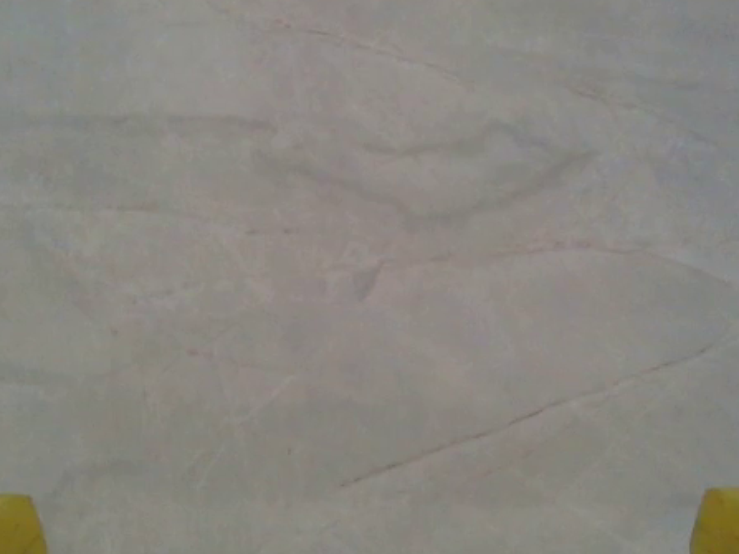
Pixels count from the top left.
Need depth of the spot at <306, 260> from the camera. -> Depth: 17 centimeters.
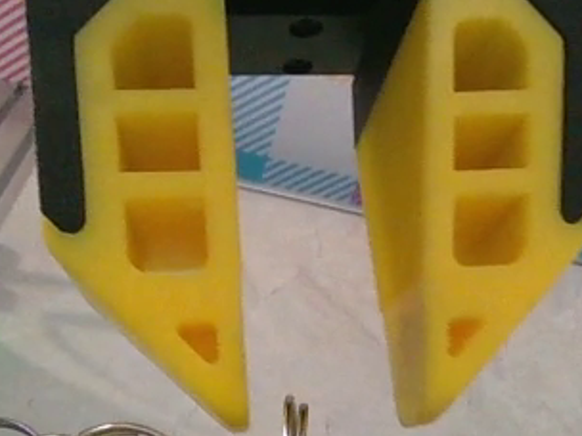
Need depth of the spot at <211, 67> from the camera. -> Depth: 10 centimeters.
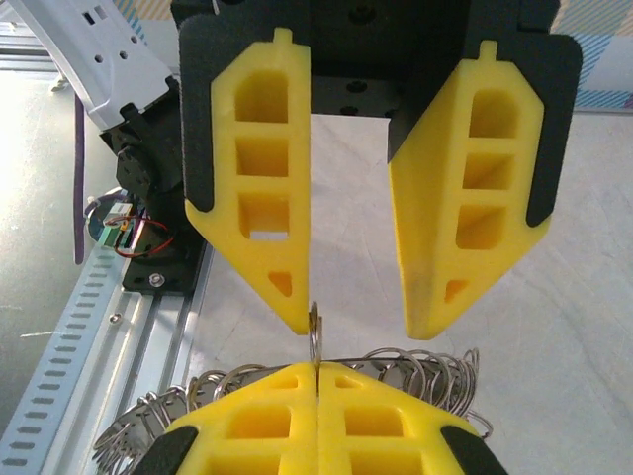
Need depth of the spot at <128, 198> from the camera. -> Depth: 44 centimeters.
